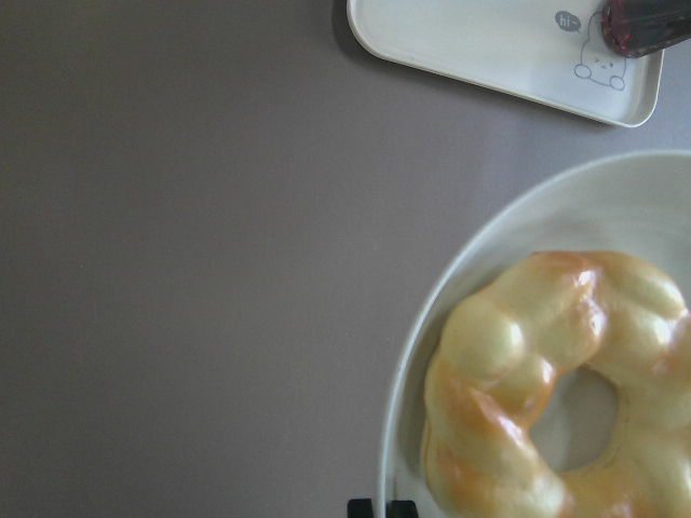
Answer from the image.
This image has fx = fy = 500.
Distance of the surface at (641,346) from camera < 7.8 centimeters? Write 1 for yes and 0 for no. Answer: 0
Which of the surface at (167,459) and the surface at (416,495) is at the greater distance from the camera? Answer: The surface at (167,459).
Where along the depth axis is the surface at (422,380), counting from the camera? Answer: 18 centimeters.
Depth to the surface at (613,445), please. Answer: 19 centimeters.
Which is at less depth: the surface at (354,407) or the surface at (434,424)? Answer: The surface at (434,424).
Any idea how far the surface at (434,424) is from the surface at (167,459)? Answer: 25 centimeters.
